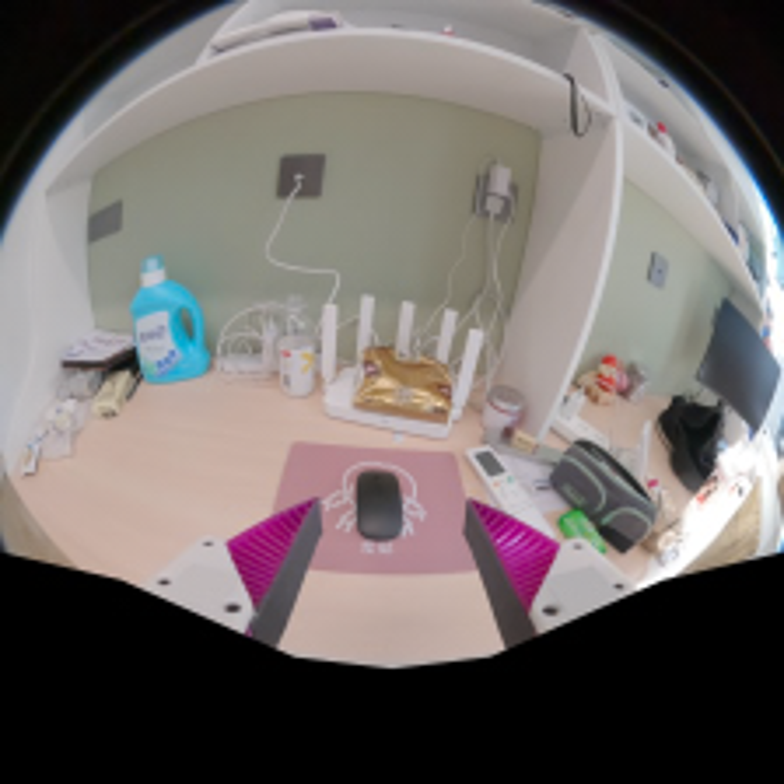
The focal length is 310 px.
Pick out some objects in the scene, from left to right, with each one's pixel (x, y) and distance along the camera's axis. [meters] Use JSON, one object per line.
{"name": "blue detergent bottle", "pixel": [166, 351], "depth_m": 0.504}
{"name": "white cylindrical container", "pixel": [295, 355], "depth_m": 0.505}
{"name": "white wifi router", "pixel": [337, 386], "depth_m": 0.551}
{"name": "black computer mouse", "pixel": [379, 516], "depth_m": 0.342}
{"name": "gold foil package", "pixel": [421, 390], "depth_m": 0.484}
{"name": "pink mouse pad", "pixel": [432, 491], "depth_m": 0.417}
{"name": "white remote control", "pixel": [502, 488], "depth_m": 0.408}
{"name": "white cylindrical container", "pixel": [502, 411], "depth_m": 0.509}
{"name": "green plastic object", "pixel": [575, 523], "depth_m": 0.351}
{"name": "black bag", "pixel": [586, 477], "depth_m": 0.361}

